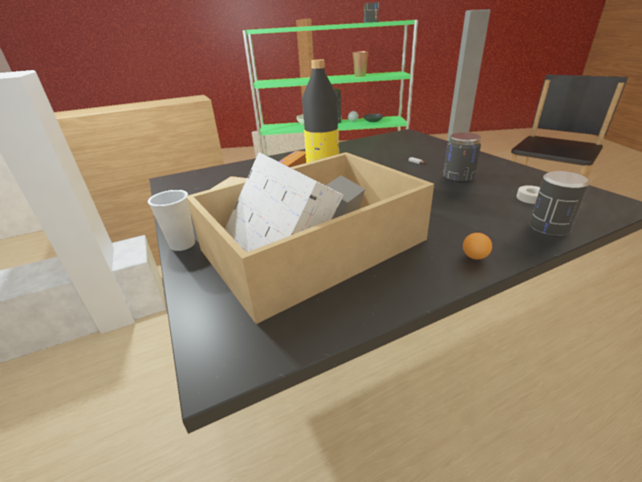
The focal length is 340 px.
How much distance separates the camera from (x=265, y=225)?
0.58m

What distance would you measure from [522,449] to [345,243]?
1.04 metres

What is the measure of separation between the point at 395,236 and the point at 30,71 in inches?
57.02

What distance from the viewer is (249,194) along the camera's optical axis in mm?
638

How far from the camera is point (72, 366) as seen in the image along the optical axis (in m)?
1.45

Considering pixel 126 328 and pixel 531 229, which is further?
pixel 126 328

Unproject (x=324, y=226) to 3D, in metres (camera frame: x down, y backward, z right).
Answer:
(-0.021, -0.509, 0.005)

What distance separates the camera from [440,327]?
60.51 inches

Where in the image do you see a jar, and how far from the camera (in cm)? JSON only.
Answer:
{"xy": [461, 157], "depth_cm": 88.2}

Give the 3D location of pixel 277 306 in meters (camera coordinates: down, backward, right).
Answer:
(0.100, -0.520, -0.067)

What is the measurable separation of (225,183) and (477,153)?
0.68 meters

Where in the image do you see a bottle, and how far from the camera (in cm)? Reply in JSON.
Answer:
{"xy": [320, 115], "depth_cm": 81.5}

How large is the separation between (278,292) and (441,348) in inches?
45.53

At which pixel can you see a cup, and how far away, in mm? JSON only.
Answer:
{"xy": [174, 218], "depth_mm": 654}

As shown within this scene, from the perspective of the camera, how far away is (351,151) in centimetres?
120.3

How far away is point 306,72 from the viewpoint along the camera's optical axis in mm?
2542

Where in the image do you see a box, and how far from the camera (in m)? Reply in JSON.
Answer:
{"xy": [278, 205], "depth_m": 0.564}

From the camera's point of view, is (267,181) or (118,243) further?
(118,243)

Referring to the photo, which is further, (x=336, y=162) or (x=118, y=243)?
(x=118, y=243)

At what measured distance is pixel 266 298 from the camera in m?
0.50

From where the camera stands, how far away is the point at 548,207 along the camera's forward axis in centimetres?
65.2
